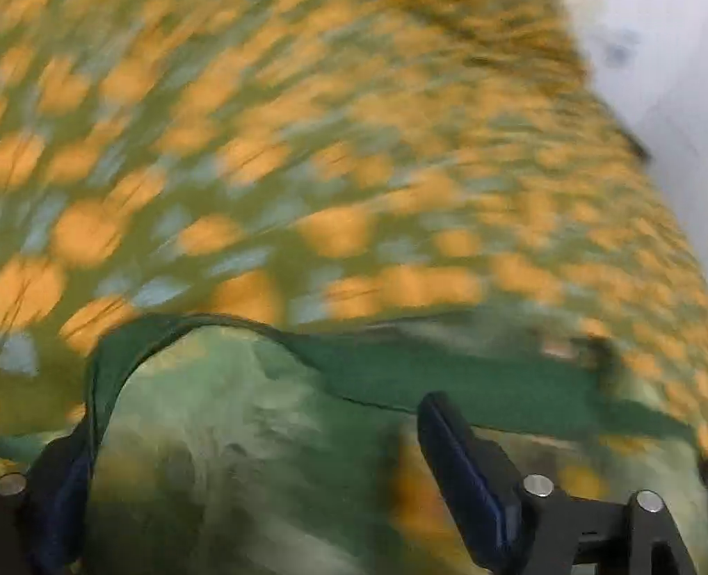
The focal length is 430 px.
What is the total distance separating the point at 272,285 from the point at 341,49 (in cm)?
42.1

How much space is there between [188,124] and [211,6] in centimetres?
32.1

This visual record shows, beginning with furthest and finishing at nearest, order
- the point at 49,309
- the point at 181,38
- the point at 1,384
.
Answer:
the point at 181,38, the point at 49,309, the point at 1,384

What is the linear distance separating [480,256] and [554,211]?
201mm

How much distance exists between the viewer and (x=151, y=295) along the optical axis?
0.651 feet

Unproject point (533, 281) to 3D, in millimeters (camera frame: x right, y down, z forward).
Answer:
(164, -4, 363)

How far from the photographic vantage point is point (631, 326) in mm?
411

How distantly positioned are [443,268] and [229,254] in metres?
0.16

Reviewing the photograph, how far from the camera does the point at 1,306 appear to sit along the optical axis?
15.7 cm

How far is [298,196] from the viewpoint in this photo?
0.941ft

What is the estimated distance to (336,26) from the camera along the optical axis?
568 mm

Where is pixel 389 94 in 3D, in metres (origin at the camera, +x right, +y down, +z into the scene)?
(0.051, -0.233, 0.482)

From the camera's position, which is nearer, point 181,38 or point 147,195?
point 147,195

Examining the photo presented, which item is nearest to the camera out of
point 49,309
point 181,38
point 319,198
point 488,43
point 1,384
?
point 1,384

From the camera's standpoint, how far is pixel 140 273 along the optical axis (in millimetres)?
201

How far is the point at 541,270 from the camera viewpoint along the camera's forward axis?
14.95 inches

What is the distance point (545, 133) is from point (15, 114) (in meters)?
0.75

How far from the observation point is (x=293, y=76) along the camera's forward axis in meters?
0.40

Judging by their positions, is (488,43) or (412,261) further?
(488,43)

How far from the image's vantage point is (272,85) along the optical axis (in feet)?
1.23

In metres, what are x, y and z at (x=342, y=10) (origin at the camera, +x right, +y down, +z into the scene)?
(0.002, -0.484, 0.635)

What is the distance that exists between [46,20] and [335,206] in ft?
1.33

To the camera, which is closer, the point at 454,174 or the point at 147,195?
the point at 147,195
